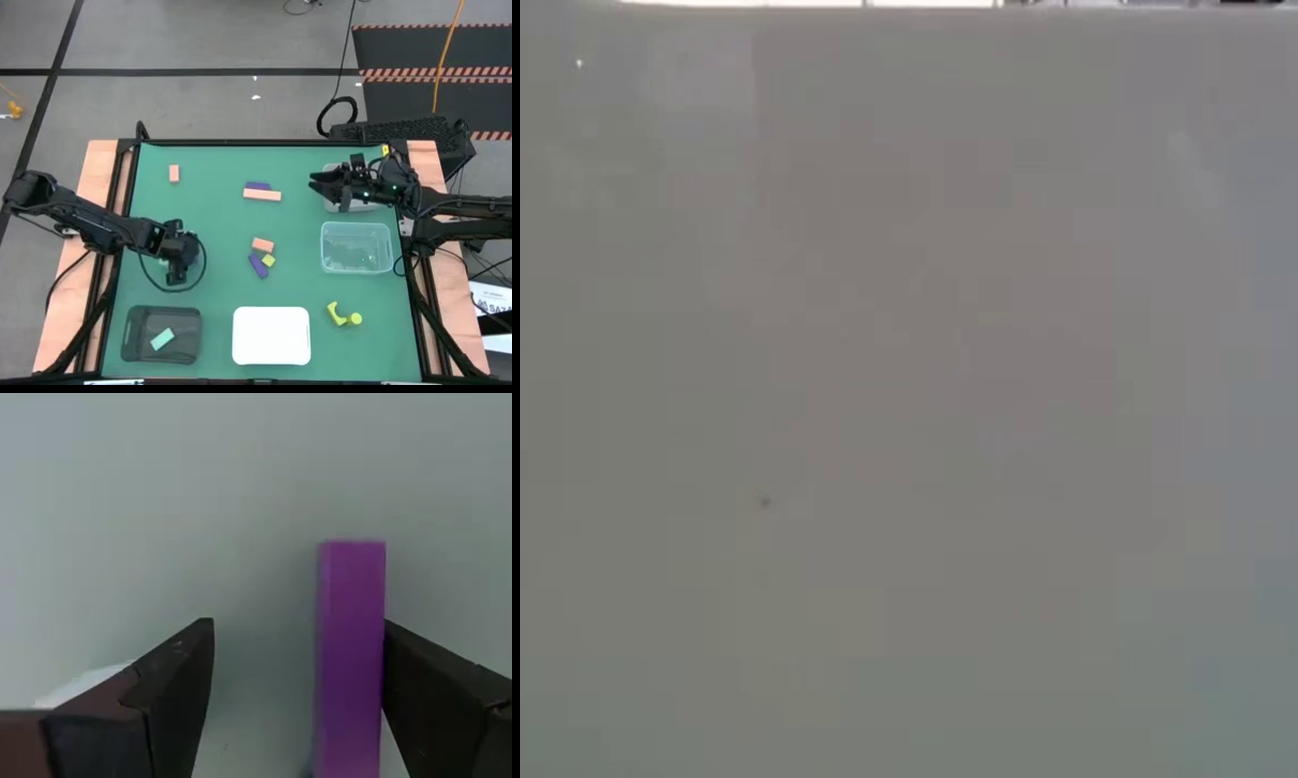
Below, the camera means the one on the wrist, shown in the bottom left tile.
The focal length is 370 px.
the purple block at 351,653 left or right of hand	right
